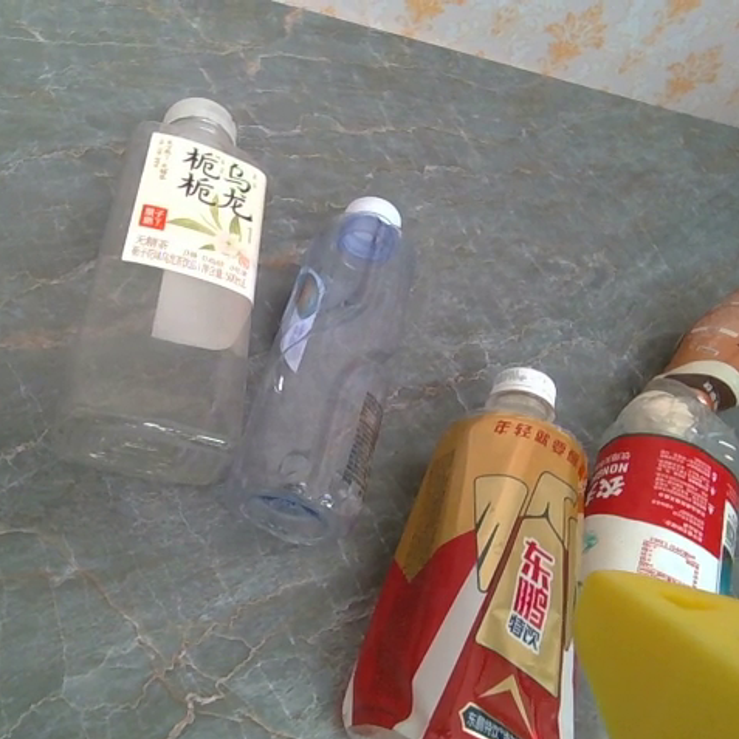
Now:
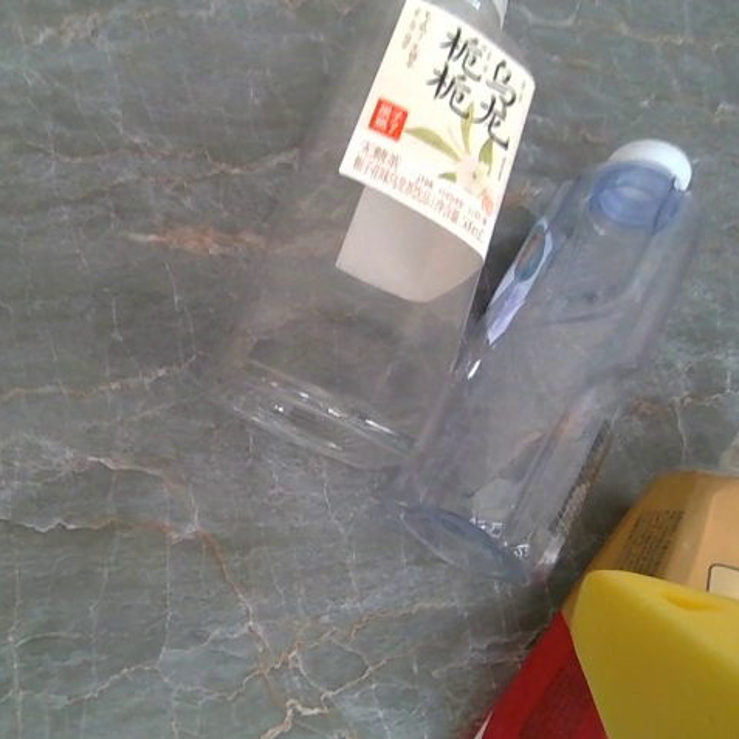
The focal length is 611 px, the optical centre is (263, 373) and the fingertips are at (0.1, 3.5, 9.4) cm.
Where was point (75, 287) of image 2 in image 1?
out of view
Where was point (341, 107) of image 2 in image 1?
[119, 217]
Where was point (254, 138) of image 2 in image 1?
[65, 255]
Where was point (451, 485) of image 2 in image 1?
[266, 466]
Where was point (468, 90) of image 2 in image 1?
[211, 187]
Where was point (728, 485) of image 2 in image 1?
[479, 420]
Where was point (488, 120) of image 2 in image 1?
[232, 204]
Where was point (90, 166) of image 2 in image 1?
out of view
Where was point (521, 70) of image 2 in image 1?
[250, 167]
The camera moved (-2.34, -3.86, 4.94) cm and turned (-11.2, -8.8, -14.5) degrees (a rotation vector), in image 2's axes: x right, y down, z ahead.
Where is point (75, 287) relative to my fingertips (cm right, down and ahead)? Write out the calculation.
Same point in image 1: out of view, so can't triangulate
Depth by eye ≈ 20.5 cm
Right of the camera = (x - centre x) × depth / focal length = (75 - 263) × 20.5 / 611 = -6.3 cm
Down from the camera = (y - centre y) × depth / focal length = (287 - 373) × 20.5 / 611 = -2.9 cm
Offset = (right, down, depth) - fingertips = (-6.3, -2.9, 20.5) - (0.1, 3.5, 9.4) = (-6.4, -6.4, 11.1) cm
Between the fingers? no
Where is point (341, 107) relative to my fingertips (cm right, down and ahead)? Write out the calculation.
Same point in image 1: (119, 217)
Lens distortion: small
Corrected for the turn = (119, 217) rotated by (11.2, 8.8, 14.5) degrees = (269, 65)
Shift in x = 269 - 341 = -72 px
Pixels from centre = 269 - 263 = 6 px
Depth = (focal length × move right - pixels from centre × move ahead) / shift = (611 × (-2.34) - 6 × 4.94) / (-72) = (-1429.74 - 29.64) / (-72) = -1459.38 / (-72) = 20.3 cm
Right of the camera = (x - centre x) × depth / focal length = (341 - 263) × 20.3 / 611 = 2.6 cm
Down from the camera = (y - centre y) × depth / focal length = (107 - 373) × 20.3 / 611 = -8.8 cm
Offset = (right, down, depth) - fingertips = (2.6, -8.8, 20.3) - (0.1, 3.5, 9.4) = (2.5, -12.3, 10.9) cm
Between the fingers? no
